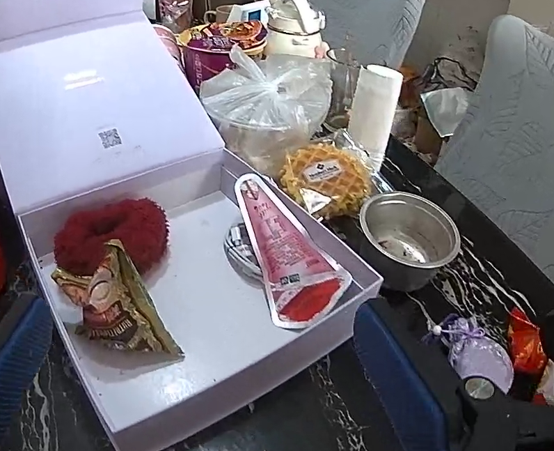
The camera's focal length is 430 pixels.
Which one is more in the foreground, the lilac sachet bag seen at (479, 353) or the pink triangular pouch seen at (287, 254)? lilac sachet bag
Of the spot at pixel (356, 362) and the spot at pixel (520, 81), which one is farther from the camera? spot at pixel (520, 81)
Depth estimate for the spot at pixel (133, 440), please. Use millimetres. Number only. 225
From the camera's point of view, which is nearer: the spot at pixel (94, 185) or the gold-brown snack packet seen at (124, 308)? gold-brown snack packet seen at (124, 308)
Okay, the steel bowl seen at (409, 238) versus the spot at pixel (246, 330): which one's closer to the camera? spot at pixel (246, 330)
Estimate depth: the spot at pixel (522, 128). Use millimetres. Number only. 644
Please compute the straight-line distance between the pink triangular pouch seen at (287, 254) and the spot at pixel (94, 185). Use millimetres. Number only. 183
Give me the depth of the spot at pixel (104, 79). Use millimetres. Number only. 409
